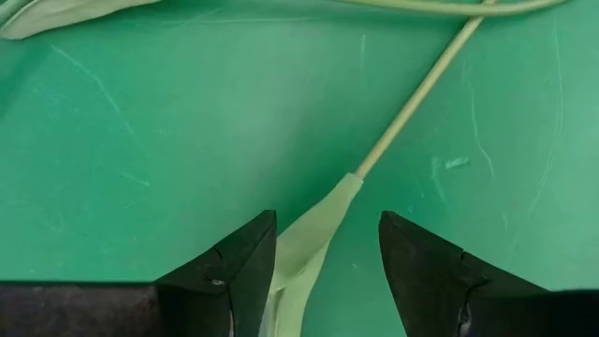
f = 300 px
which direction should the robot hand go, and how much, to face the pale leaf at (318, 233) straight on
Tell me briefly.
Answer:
Shift it 0.3 cm to the left and 1.5 cm down.
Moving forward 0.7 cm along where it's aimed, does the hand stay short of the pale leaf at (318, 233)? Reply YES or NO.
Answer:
YES
